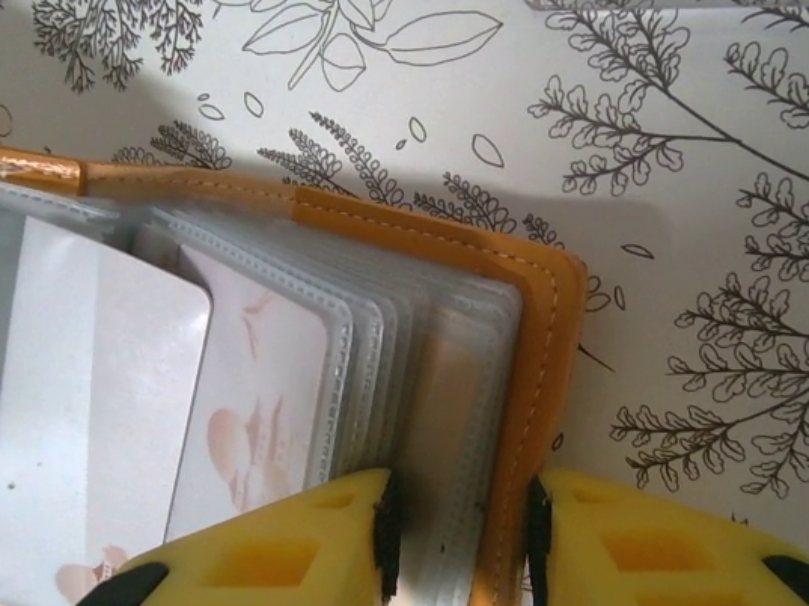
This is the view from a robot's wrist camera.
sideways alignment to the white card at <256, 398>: left: 32 mm
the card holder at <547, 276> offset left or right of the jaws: right: 14 mm
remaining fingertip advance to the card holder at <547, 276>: 13 mm
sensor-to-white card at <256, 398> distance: 91 mm
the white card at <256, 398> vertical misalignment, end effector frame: up: 15 mm
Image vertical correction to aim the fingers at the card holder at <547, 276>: up
